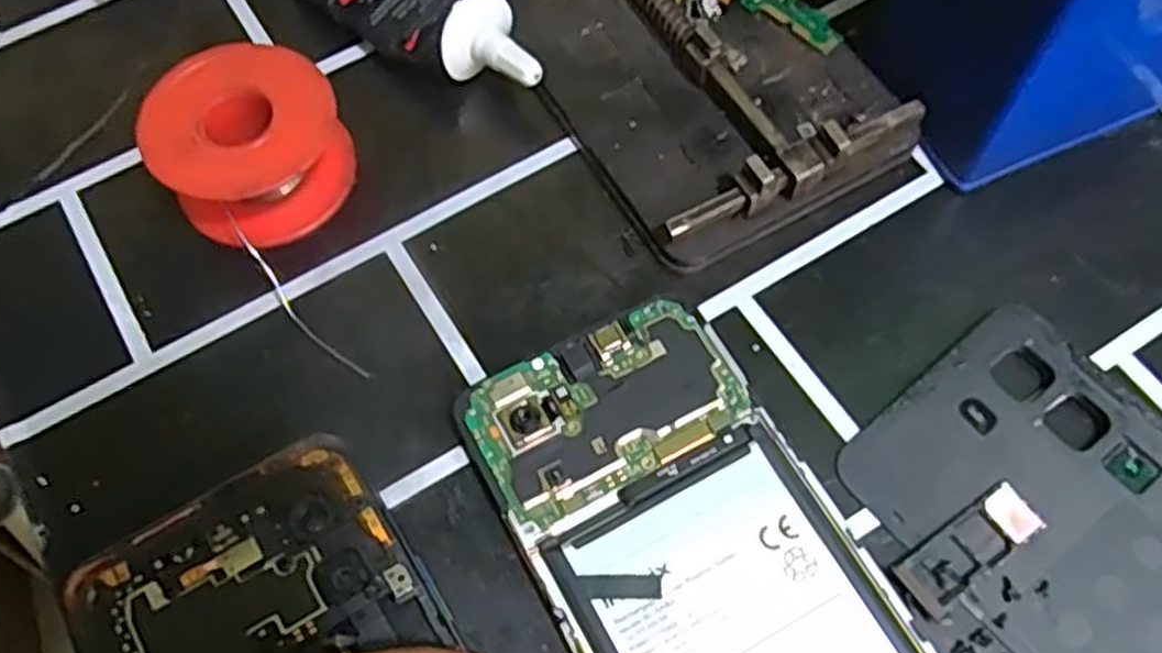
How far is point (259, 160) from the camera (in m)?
0.24
